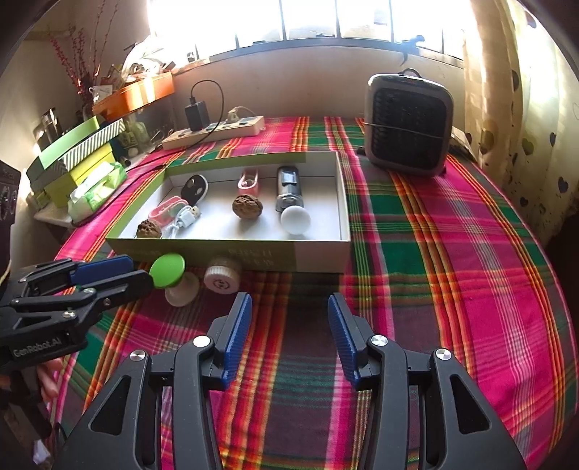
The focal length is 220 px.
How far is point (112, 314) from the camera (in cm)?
15.5
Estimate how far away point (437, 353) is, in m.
0.063
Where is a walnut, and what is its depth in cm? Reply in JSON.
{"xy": [248, 206], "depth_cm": 20.5}
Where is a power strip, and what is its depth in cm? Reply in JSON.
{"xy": [248, 126], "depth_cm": 40.6}
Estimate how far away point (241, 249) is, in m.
0.157
